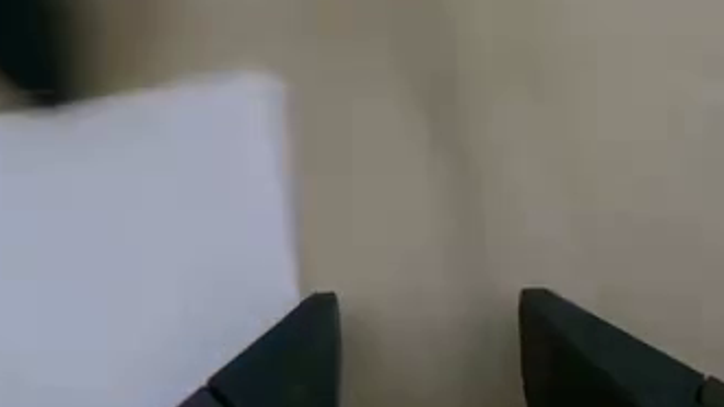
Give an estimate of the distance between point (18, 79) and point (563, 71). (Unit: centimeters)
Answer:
Approx. 8.9 cm.
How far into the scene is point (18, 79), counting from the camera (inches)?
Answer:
Approx. 4.6 in.
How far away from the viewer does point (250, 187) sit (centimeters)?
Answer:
Approx. 11.1 cm.
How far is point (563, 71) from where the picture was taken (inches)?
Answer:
Approx. 4.3 in.
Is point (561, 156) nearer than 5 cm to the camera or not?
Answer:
No.
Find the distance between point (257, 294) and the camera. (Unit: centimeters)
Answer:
Approx. 10.6 cm.
